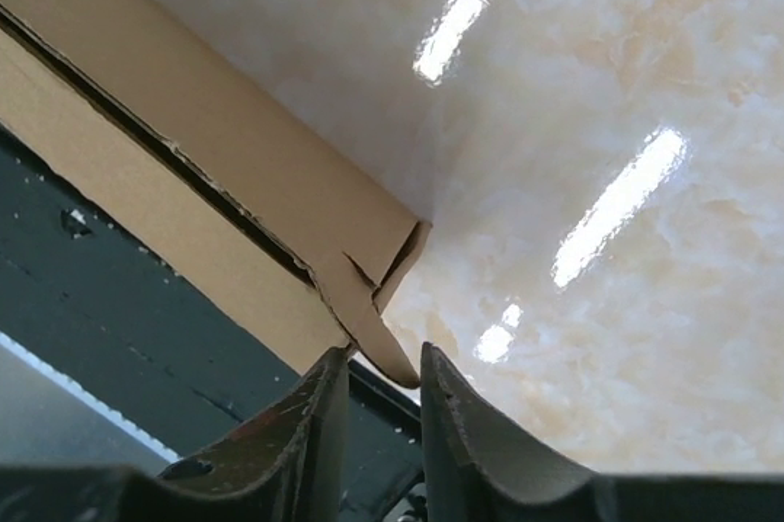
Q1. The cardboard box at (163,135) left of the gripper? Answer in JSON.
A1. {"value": true}

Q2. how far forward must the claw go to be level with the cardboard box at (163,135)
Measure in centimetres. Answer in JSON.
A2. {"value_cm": 4.6}

